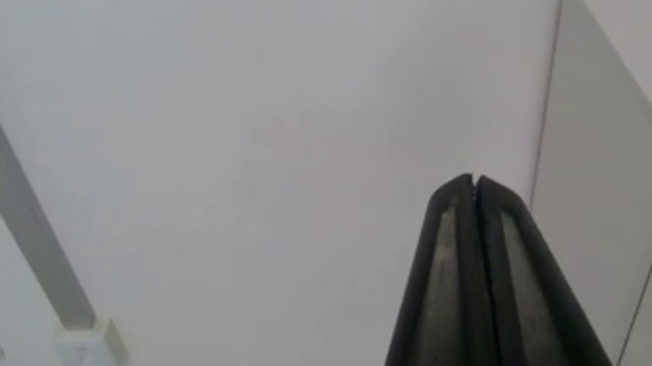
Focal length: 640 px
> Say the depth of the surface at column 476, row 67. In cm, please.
Close to 71.4 cm.
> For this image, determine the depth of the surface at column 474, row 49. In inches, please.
It's about 27.7 in away.
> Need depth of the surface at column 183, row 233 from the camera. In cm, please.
88.8 cm.
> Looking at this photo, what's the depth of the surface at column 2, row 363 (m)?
Estimated at 1.080 m.
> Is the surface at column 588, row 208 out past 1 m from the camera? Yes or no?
No
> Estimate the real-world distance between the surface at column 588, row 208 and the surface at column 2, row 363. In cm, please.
94.5 cm or so.
